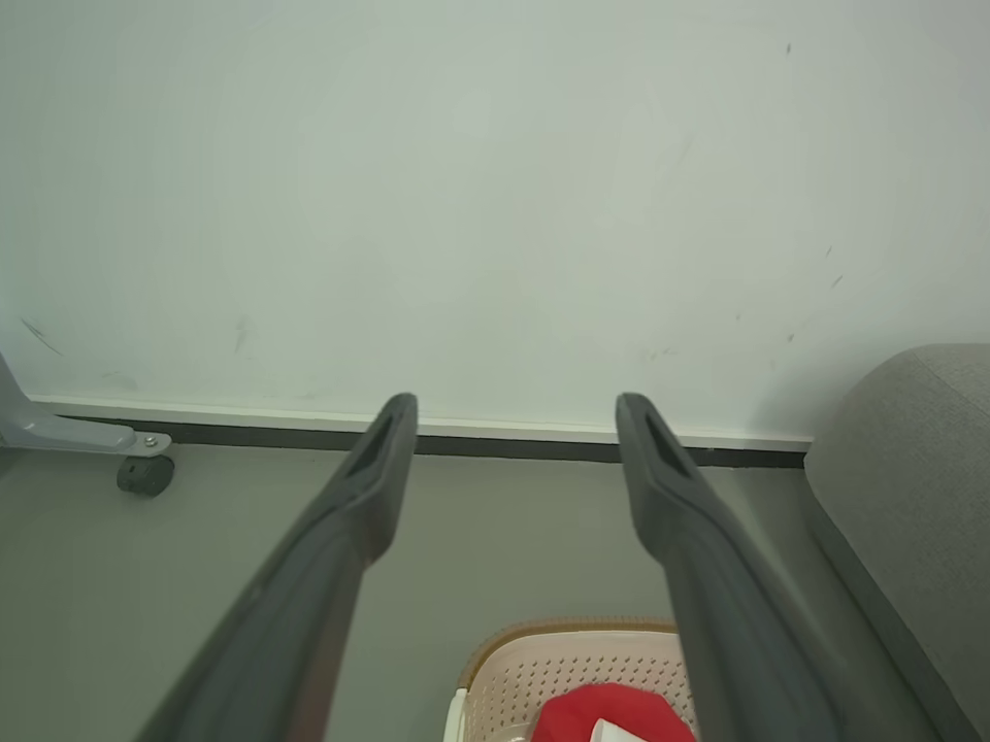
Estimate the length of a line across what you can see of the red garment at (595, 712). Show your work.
Physical size ≈ 12.9 cm
Edges: (540, 712), (674, 712)
Size in pixels = 674 - 540 = 134 px
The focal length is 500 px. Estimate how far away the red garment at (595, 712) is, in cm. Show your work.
Depth = focal length * physical size / size in pixels = 500 * 12.9 / 134 = 48.1 cm
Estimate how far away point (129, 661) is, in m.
0.49
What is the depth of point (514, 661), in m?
0.44
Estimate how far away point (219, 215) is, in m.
0.56
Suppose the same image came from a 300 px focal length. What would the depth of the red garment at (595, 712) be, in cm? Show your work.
Depth = focal length * physical size / size in pixels = 300 * 12.9 / 134 = 28.9 cm
